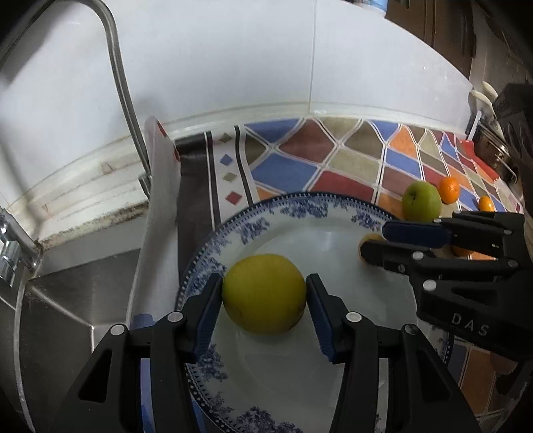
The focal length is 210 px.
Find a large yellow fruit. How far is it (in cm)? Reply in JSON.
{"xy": [264, 293], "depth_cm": 9.5}
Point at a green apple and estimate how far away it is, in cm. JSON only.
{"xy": [421, 201], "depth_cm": 15.8}
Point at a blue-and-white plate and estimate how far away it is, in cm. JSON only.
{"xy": [293, 207], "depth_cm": 18.4}
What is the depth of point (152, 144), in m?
0.155
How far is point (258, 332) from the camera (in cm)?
9.8
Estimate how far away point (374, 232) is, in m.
0.168
